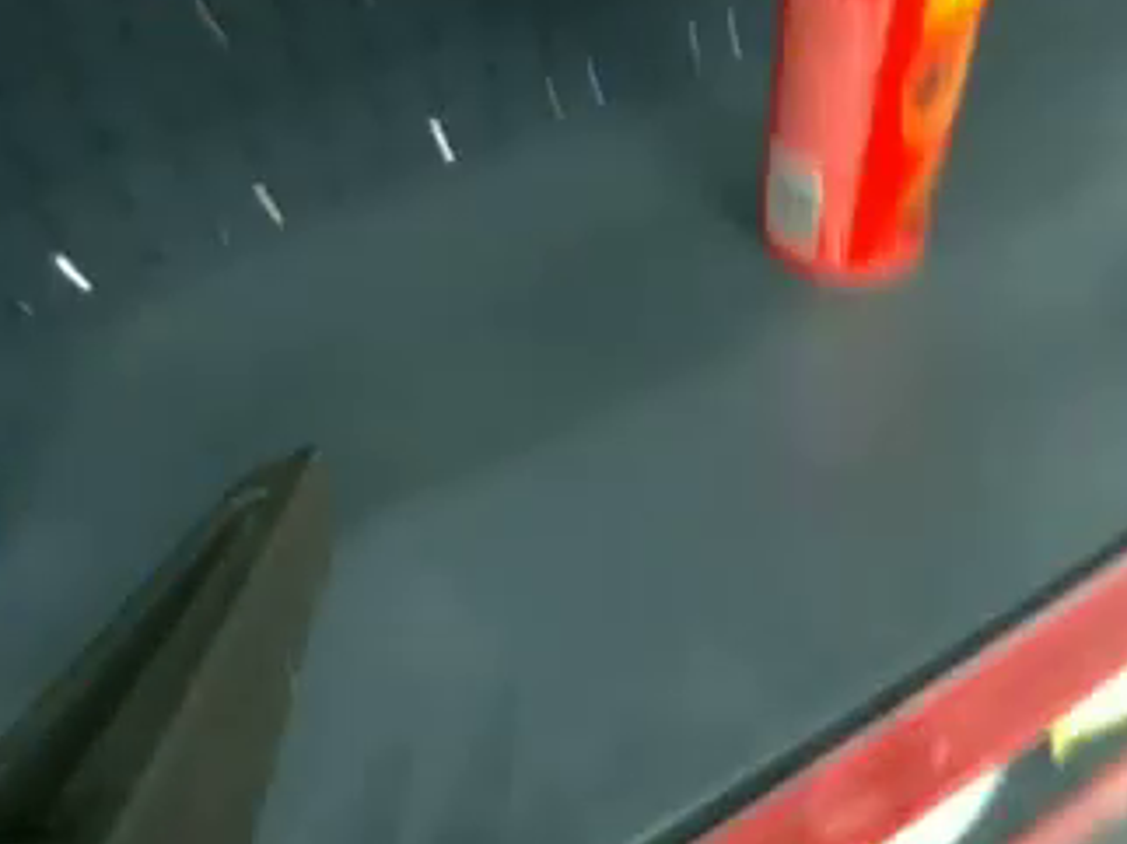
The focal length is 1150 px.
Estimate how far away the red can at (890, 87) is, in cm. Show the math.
Actual size ~ 6.4 cm
Endpoints: (776, 76), (960, 94)
Apparent size = sqrt((960 - 776)**2 + (94 - 76)**2) = 185 px
Depth = focal length * actual size / apparent size = 1150 * 6.4 / 185 = 39.8 cm
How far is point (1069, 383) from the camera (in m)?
0.42
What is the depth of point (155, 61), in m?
0.39
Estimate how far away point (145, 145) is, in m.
0.40
